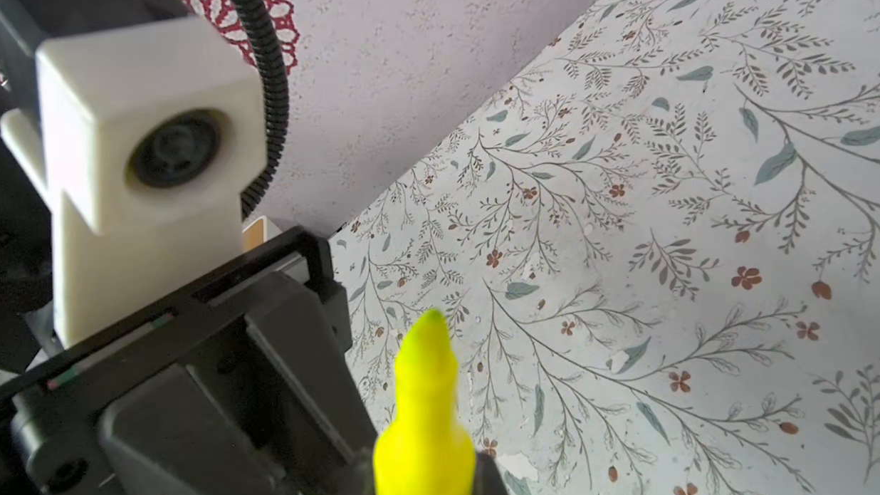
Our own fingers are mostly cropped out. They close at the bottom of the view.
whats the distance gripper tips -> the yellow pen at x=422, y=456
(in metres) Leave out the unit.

0.031

